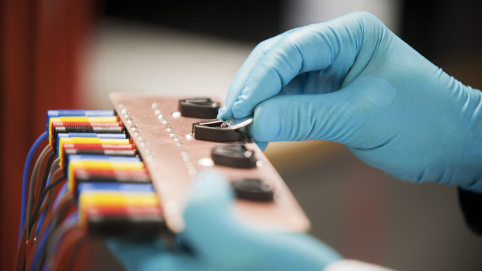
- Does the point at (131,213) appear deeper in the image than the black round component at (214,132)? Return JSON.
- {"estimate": false}
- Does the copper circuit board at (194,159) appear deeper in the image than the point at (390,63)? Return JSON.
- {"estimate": false}
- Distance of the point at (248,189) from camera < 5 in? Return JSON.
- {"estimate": false}
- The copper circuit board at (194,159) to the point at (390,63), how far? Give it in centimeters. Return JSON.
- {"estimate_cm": 16.1}
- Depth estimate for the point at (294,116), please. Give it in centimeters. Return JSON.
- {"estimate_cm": 38.0}
